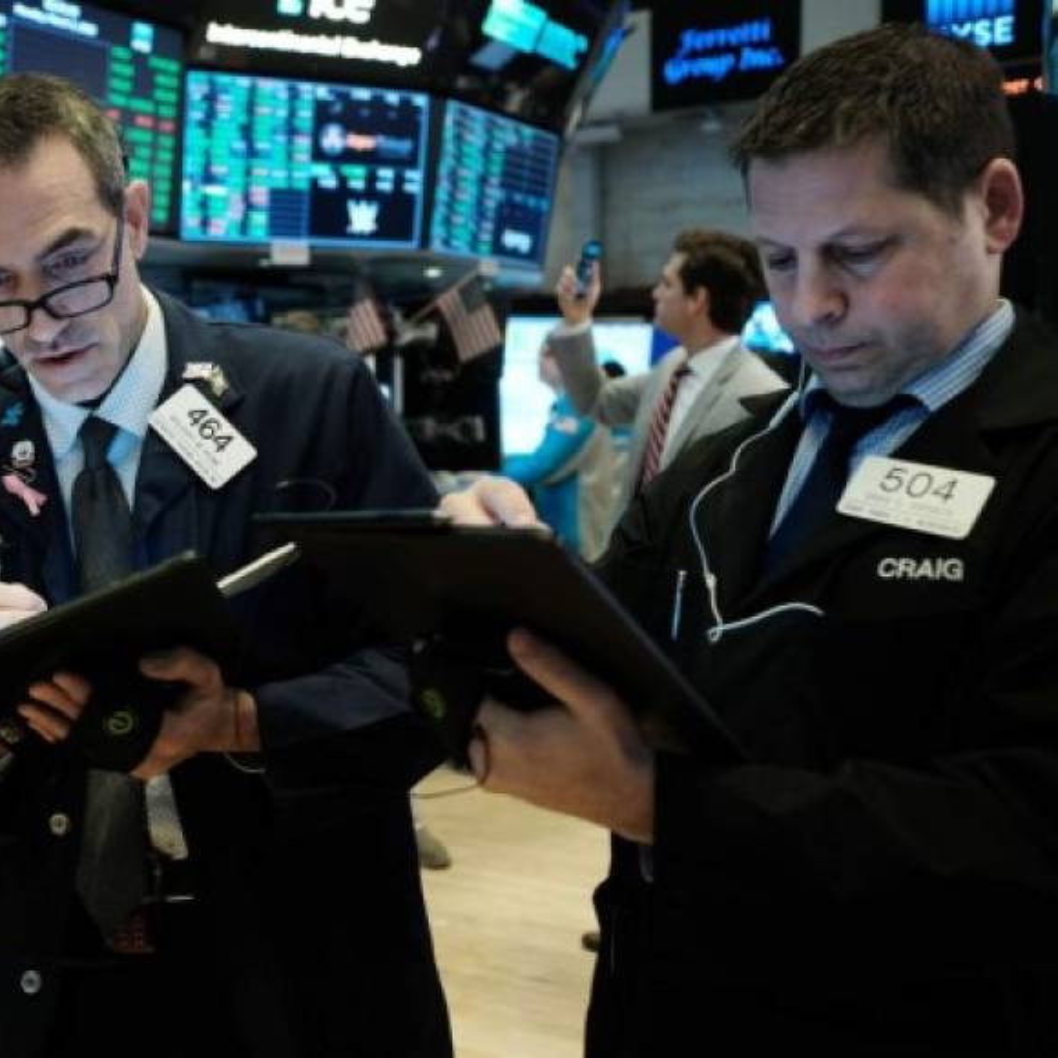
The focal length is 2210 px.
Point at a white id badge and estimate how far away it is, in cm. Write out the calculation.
Position in the image: (916, 497)
Edges: (843, 489), (985, 504)
Size in the image = √((985 − 843)² + (504 − 489)²) = 143 px
Real size ≈ 9.3 cm
Distance = focal length × real size / size in the image = 2210 × 9.3 / 143 = 143.7 cm
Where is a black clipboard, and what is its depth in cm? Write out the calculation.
Position in the image: (497, 602)
Edges: (263, 515), (741, 745)
Size in the image = √((741 − 263)² + (745 − 515)²) = 530 px
Real size ≈ 32.6 cm
Distance = focal length × real size / size in the image = 2210 × 32.6 / 530 = 135.9 cm
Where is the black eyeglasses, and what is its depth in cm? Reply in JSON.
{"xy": [59, 298], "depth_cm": 172.0}
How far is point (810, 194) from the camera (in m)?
1.464
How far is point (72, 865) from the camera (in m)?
1.654
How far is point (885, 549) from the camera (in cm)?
143.3
